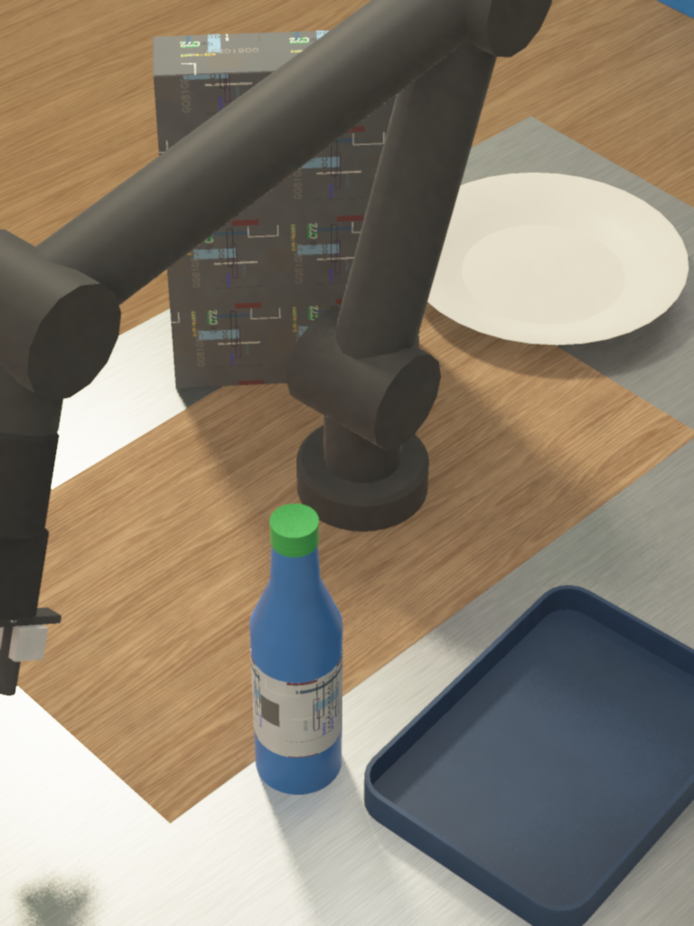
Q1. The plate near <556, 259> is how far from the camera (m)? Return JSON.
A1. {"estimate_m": 1.79}

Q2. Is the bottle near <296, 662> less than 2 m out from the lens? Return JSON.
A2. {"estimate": true}

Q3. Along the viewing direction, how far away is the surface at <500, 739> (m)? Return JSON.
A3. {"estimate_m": 1.38}

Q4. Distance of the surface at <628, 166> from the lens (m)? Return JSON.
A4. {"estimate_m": 3.34}

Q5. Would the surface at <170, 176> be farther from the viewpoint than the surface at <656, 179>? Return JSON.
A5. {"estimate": false}

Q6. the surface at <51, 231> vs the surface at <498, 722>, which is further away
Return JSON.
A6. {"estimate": "surface at <51, 231>"}

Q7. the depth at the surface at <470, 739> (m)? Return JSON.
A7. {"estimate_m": 1.38}

